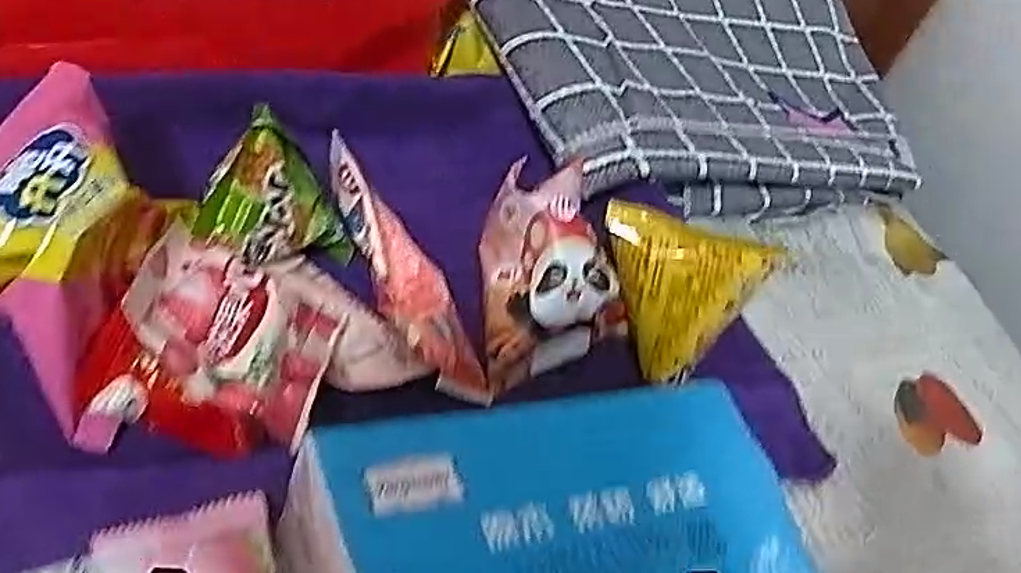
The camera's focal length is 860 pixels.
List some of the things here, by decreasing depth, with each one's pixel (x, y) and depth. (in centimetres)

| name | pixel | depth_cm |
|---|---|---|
| gold snack packet | [466, 49] | 44.1 |
| panda snack packet | [411, 292] | 33.0 |
| panda snack packet | [552, 286] | 32.8 |
| panda snack packet | [685, 283] | 32.0 |
| green snack packet | [263, 201] | 30.5 |
| pink snack packet | [235, 339] | 26.3 |
| red candy packet | [118, 383] | 26.0 |

